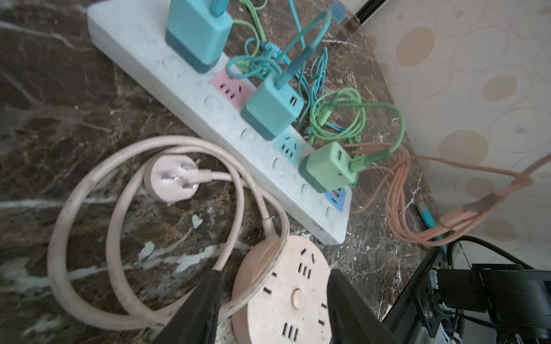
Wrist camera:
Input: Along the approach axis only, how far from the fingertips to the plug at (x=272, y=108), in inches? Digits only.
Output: 4.3
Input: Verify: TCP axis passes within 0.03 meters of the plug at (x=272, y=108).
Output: No
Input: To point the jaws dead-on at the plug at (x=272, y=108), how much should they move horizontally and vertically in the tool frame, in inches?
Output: 0.1 to the right, 2.3 up
